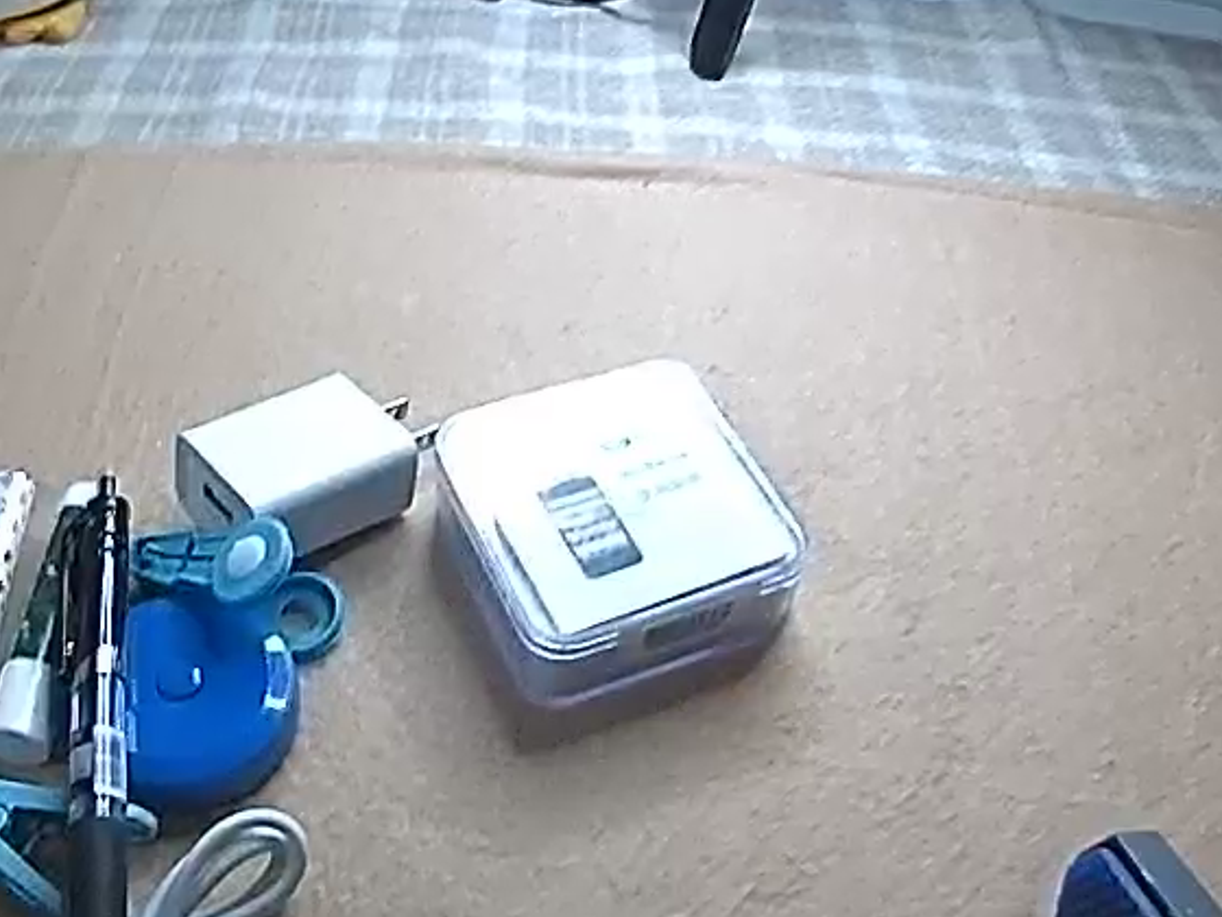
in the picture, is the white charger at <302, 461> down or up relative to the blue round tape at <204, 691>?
Up
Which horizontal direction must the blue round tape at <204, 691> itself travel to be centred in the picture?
Right
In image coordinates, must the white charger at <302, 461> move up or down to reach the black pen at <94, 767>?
Down
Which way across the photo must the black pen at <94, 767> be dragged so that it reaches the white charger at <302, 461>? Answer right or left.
Right
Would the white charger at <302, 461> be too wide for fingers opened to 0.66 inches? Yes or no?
Yes
